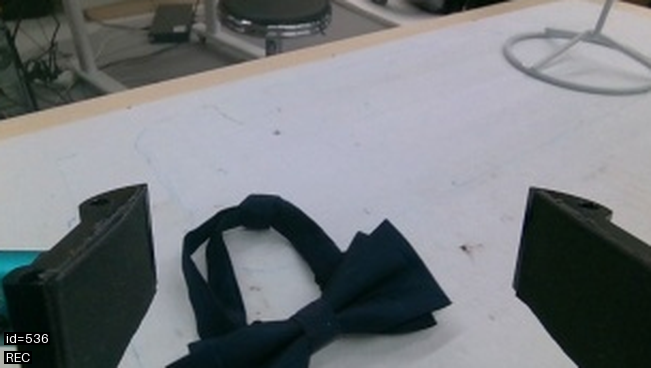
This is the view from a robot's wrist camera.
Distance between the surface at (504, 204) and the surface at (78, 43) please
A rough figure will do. 167 cm
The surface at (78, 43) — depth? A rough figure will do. 155 cm
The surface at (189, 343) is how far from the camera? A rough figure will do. 18 cm
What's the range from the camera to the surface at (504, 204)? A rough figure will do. 29 cm
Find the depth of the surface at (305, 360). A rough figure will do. 18 cm
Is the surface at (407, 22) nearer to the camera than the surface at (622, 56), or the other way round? The surface at (622, 56)
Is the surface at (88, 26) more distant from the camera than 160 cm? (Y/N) Y
